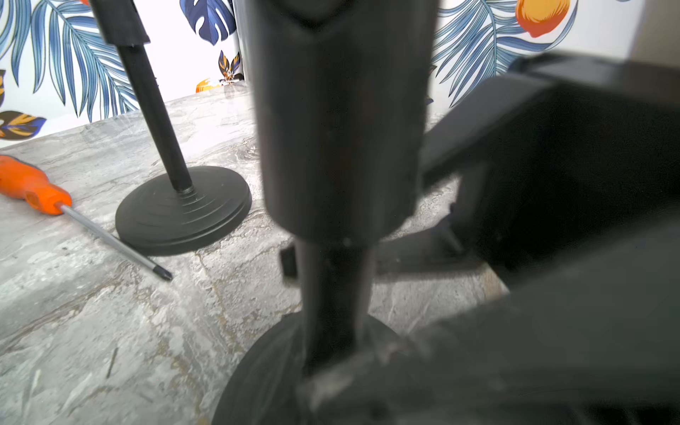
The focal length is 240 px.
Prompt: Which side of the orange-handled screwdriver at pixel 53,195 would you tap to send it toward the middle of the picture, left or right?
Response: left

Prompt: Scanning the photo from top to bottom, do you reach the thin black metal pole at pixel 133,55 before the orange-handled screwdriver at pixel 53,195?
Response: yes

